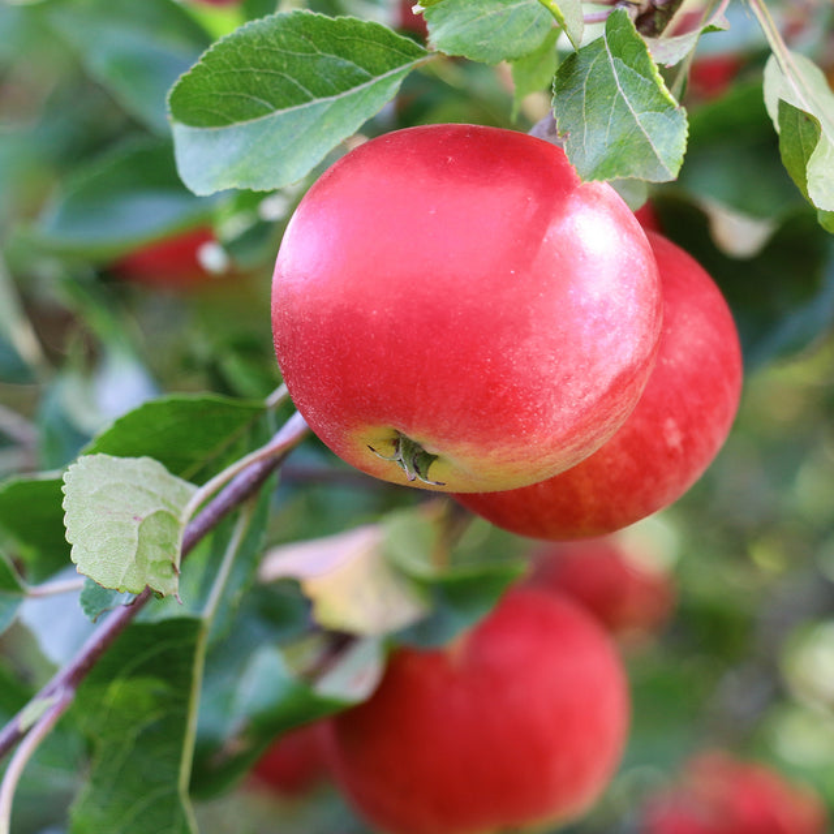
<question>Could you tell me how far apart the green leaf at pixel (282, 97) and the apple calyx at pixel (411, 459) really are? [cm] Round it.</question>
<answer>8 cm</answer>
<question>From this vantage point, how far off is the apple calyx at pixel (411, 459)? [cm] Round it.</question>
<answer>31 cm</answer>
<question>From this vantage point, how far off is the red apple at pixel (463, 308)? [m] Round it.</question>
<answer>0.28 m</answer>
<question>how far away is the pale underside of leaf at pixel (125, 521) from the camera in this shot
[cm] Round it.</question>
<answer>31 cm</answer>
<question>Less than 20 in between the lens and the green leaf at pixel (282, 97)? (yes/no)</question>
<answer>Yes</answer>
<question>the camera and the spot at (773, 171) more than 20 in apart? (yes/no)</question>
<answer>No</answer>
